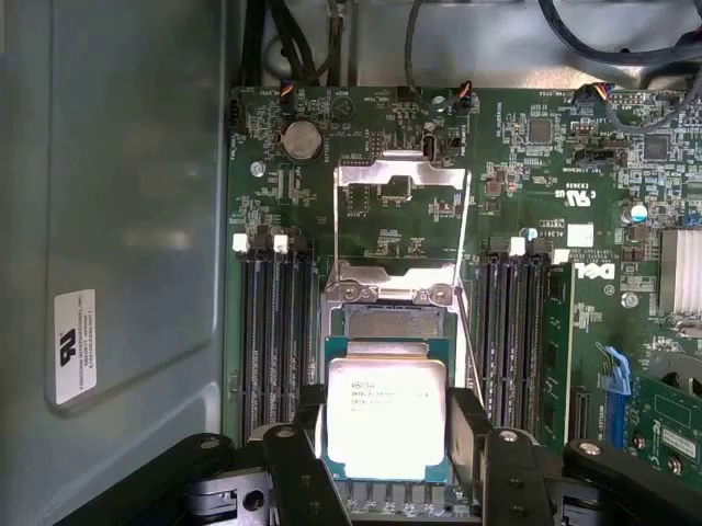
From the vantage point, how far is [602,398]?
0.737 feet

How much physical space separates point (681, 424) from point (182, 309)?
214mm

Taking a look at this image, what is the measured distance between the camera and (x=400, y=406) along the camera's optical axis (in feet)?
0.492

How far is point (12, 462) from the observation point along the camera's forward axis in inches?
4.00

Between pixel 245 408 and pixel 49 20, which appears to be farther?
pixel 245 408

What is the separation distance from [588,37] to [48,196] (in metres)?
0.266

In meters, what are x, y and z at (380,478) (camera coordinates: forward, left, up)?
(0.153, -0.010, -0.075)

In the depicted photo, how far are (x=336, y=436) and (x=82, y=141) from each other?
0.390 feet

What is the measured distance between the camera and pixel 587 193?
22.2 centimetres

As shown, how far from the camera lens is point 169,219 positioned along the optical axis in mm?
173

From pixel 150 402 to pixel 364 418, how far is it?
0.274 ft

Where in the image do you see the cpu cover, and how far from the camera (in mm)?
(400, 168), 194 mm

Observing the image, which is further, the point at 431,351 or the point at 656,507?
the point at 431,351

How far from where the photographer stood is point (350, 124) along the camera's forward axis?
227 millimetres

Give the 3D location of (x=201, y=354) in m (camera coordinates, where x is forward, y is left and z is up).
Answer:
(0.210, 0.073, -0.042)

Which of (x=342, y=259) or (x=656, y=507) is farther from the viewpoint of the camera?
(x=342, y=259)

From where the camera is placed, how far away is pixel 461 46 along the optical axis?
9.35 inches

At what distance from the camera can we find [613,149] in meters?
0.219
